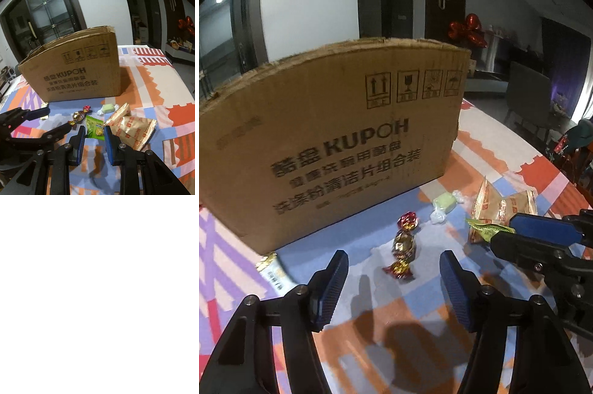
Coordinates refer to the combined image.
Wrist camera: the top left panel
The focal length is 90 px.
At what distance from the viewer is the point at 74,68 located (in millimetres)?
167

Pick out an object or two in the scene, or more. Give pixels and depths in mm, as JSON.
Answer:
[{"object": "green snack packet", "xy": [94, 127], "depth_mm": 123}, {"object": "tan packets", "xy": [134, 130], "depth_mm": 131}]

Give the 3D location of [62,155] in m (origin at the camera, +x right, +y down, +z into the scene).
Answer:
(-0.028, 0.046, 0.060)

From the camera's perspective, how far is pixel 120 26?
93.4 centimetres

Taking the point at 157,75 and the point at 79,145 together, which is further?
the point at 157,75

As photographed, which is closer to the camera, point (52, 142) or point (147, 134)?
point (52, 142)

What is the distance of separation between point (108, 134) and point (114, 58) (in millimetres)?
120

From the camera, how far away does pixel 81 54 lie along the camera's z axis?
0.14 metres

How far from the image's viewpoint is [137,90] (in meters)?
0.23

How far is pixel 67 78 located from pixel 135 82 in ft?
0.59

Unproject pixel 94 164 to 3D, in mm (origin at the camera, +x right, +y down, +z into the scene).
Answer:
(-5, 118, 130)

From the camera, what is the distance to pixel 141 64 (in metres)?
0.30

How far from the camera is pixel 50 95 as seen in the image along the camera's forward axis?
0.24 meters

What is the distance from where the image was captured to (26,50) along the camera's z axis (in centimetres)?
191.9

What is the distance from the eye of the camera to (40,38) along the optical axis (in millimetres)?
1135

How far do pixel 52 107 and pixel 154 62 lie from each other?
402 mm

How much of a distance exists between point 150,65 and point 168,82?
0.334ft

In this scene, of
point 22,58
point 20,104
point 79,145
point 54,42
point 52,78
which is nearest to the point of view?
point 79,145
